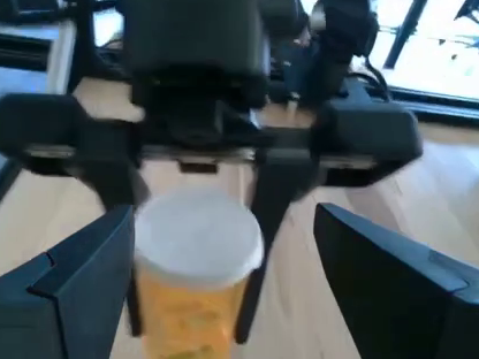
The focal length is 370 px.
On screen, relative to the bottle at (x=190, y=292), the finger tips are higher.
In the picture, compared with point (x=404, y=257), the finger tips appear higher.
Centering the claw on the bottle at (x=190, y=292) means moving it 12 millimeters left and 32 millimeters down.
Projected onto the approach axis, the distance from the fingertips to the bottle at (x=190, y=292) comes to 6 millimeters.
